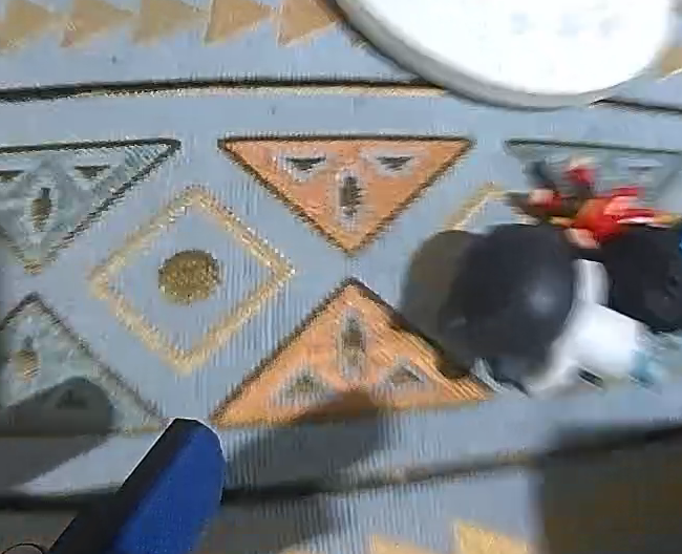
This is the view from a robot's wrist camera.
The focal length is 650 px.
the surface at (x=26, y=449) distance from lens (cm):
17
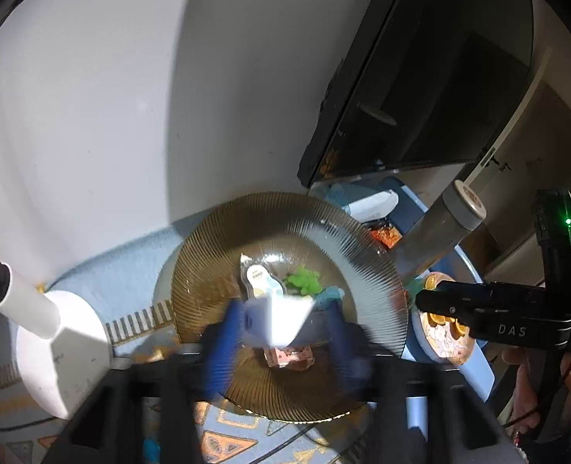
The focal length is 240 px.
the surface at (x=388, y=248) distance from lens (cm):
40
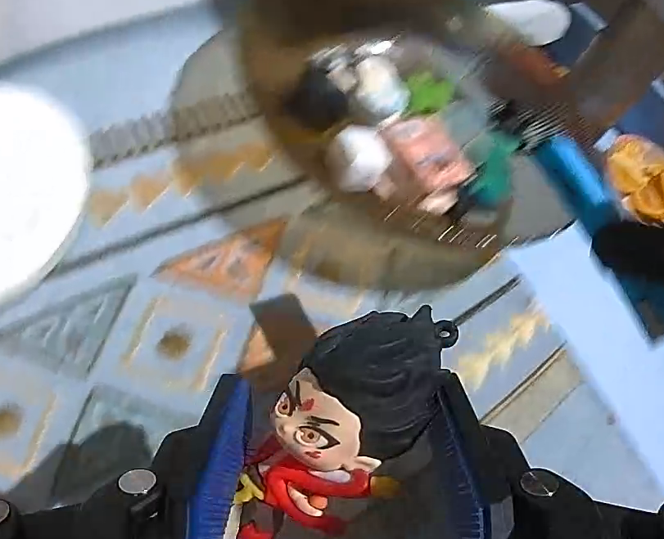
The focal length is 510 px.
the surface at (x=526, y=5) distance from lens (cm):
44
